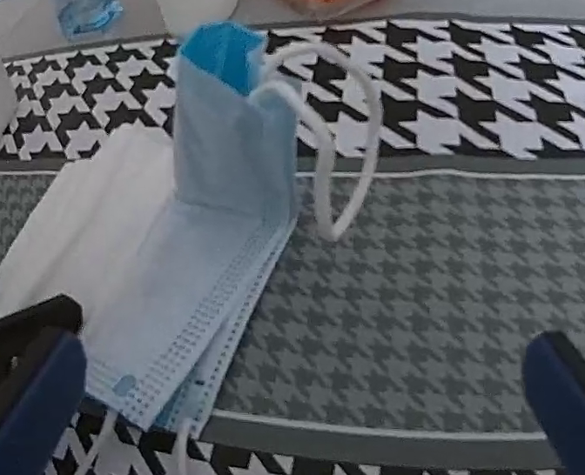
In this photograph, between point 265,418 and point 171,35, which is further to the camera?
point 171,35

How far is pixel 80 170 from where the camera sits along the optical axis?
0.765 ft

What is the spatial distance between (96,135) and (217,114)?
15.5 cm

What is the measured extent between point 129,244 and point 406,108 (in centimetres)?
13.4

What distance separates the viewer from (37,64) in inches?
13.61

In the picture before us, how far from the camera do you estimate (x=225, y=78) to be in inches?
5.21

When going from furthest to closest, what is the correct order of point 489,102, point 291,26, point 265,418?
point 291,26, point 489,102, point 265,418

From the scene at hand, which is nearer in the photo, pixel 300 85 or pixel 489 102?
pixel 489 102

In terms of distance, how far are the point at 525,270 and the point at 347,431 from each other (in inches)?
3.11

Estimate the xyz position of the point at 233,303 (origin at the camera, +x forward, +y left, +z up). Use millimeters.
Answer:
(175, 19, -22)

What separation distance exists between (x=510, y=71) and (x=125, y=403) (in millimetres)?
223

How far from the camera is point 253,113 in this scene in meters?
0.128

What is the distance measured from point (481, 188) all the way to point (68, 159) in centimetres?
19.9

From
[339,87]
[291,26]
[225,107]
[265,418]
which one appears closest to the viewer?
[225,107]

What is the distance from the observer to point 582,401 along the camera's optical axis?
8.0 centimetres

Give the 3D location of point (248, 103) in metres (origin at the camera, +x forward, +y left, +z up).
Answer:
(0.126, 0.011, 0.032)

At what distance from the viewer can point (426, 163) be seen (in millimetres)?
208

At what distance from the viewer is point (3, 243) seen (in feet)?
0.739

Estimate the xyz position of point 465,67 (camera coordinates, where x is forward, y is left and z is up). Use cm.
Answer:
(24.5, -8.6, 8.3)

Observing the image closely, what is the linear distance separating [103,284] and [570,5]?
0.298 meters

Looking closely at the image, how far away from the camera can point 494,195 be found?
0.191 metres

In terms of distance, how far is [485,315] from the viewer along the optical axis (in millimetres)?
161

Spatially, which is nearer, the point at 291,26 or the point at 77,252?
the point at 77,252
